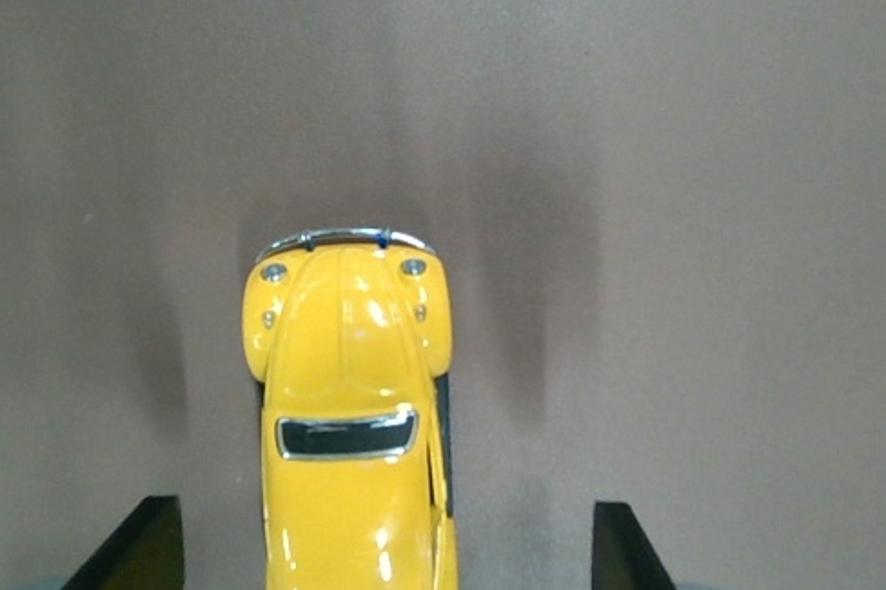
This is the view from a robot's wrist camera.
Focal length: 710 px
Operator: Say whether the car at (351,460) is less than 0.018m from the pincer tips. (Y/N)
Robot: N
